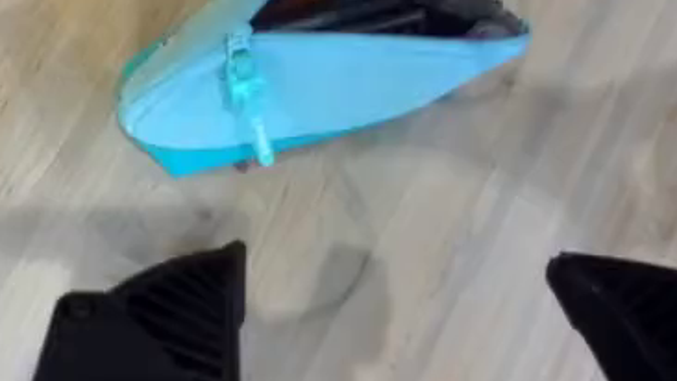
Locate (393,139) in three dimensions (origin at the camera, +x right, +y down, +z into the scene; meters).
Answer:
(0.035, -0.033, 0.452)

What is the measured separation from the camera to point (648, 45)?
0.528 meters

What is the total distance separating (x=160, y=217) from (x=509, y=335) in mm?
240

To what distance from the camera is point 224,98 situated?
1.158 feet

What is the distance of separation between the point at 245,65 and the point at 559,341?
0.285m

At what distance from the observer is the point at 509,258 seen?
0.465 meters

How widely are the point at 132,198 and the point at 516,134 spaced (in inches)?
10.34

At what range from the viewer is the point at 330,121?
398 mm

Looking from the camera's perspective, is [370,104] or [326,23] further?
[370,104]

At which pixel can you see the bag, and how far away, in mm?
(306,89), 370 mm

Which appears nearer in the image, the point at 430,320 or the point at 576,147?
the point at 430,320

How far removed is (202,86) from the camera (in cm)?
34.2

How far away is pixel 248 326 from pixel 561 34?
0.990ft

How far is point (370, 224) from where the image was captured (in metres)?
0.438

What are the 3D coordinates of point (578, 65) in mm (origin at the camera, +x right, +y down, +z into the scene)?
(166, -87, 507)

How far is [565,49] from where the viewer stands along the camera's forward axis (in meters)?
0.506

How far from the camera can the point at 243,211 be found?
0.412 meters

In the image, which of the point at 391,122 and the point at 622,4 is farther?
the point at 622,4
